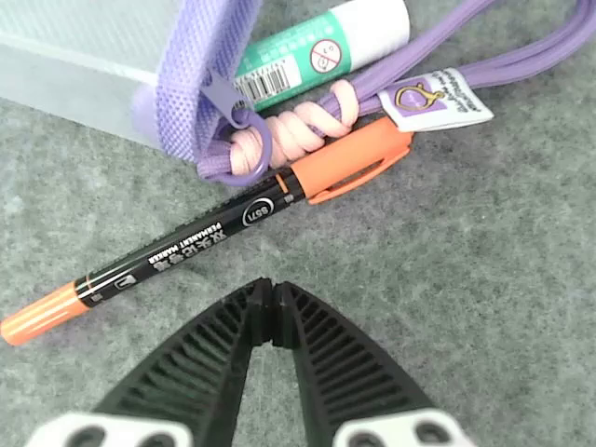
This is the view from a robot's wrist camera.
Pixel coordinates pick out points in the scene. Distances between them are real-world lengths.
The spot at pixel (270, 149) is how far from the spot at pixel (304, 295)? -> 0.043 metres
How far does the camera sit from the spot at pixel (270, 149)? -> 0.121 metres
As seen in the photo, which lies farther from the camera: the spot at pixel (209, 309) or the spot at pixel (354, 123)? -> the spot at pixel (354, 123)
Work out which of the spot at pixel (33, 77) and the spot at pixel (400, 331) is closer to the camera. -> the spot at pixel (33, 77)
distance camera the spot at pixel (557, 115) -> 0.144 metres
How far is the spot at pixel (304, 295) from where the picture was taken? -> 0.118 metres
